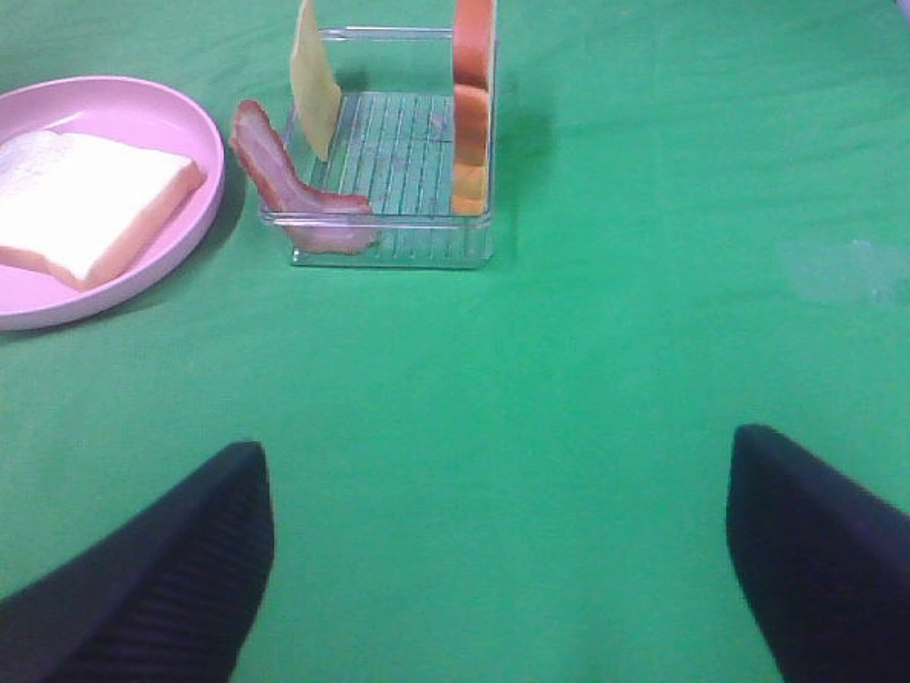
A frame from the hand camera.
[request] Which way, left or right, is the wrong direction to pan the camera to centre the bacon strip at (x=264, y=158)?
[reply] Right
[request] Should a centred tool travel towards or away from the left side of the frame to grab the bacon strip?
[reply] Towards
